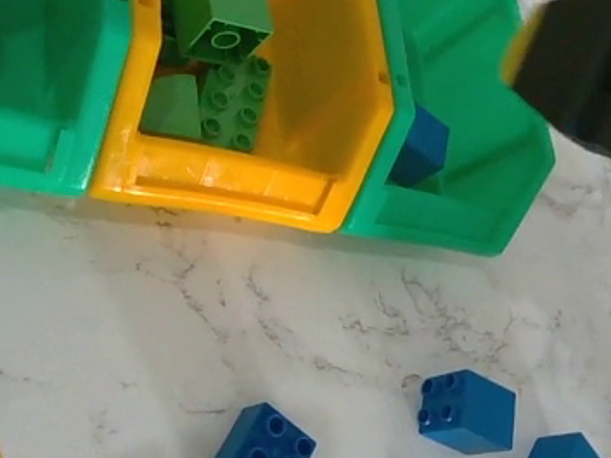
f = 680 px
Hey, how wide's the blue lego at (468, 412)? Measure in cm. around 4.8 cm
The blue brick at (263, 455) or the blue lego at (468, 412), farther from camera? the blue lego
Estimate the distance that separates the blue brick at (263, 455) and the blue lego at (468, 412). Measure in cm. around 11.6 cm
